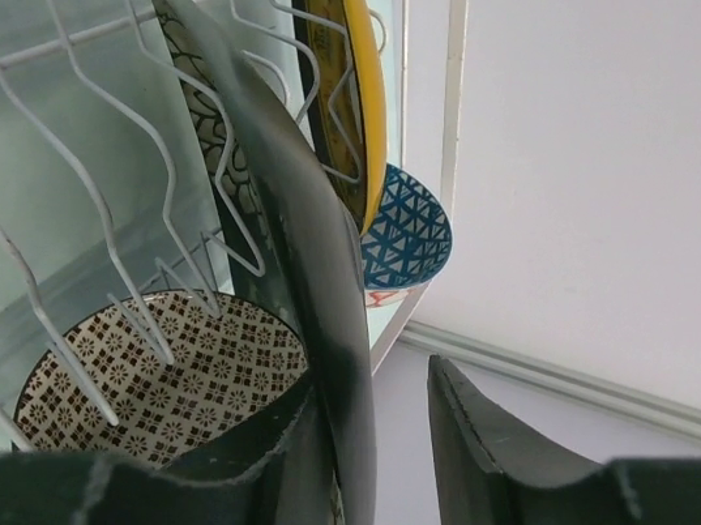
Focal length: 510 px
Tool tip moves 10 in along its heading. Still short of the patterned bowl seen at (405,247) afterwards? No
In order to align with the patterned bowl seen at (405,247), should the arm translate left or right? Relative to my fingers, the patterned bowl seen at (405,247) is on my right.
